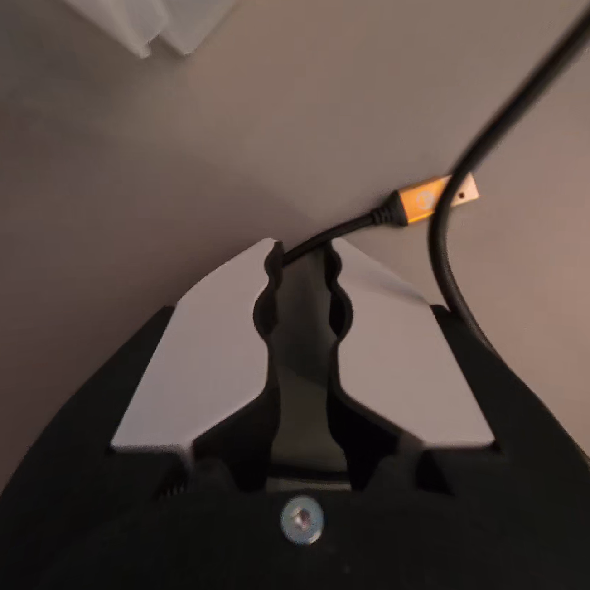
- The spot at column 441, row 175 is how far from the camera? Answer in millimeters.
- 146 millimeters.
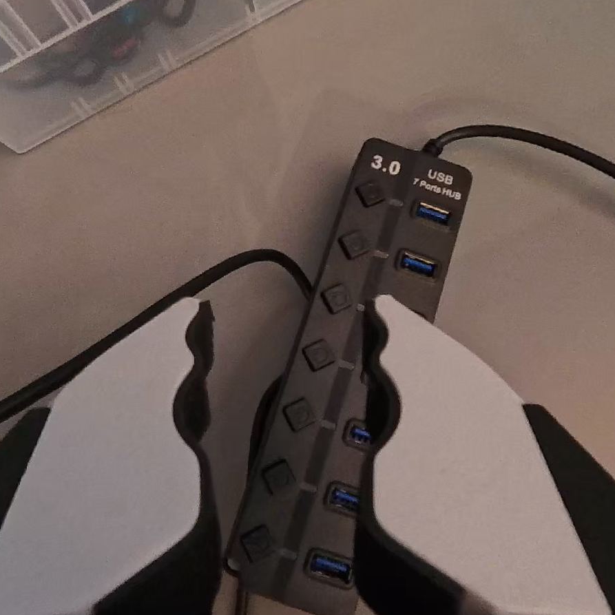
- The spot at column 7, row 145 is how far from the camera? Answer in millimeters.
- 263 millimeters.
